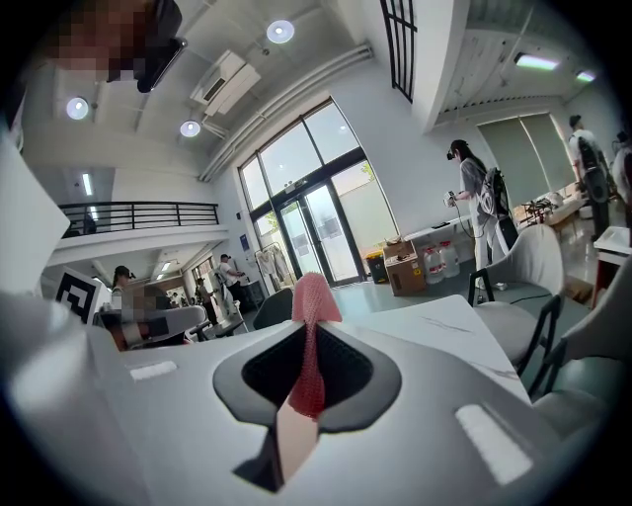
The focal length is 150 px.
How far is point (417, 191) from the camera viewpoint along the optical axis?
211.2 centimetres

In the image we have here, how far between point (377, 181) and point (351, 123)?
1.298 metres

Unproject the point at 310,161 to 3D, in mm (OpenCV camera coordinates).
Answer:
(-57, -1997, 3126)

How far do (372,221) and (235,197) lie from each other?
12.131 ft

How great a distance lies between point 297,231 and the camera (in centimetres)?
356.6

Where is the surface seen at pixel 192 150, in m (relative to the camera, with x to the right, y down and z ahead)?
(-3.950, -3.228, 3.566)

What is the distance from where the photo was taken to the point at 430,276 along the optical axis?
5.695 ft

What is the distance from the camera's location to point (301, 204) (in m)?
3.408

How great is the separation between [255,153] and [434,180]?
4.401 meters

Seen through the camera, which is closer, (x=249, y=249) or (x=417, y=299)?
(x=417, y=299)

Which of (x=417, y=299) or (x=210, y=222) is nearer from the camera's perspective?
(x=417, y=299)

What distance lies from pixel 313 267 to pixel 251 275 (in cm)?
181.6

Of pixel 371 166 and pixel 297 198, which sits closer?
pixel 371 166

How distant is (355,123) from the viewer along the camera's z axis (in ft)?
7.697

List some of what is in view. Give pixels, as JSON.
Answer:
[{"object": "cloth", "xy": [310, 336]}]

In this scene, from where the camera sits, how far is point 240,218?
154.20 inches

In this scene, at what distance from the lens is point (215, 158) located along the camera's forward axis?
351.0 cm

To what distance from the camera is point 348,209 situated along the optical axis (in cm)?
294.4
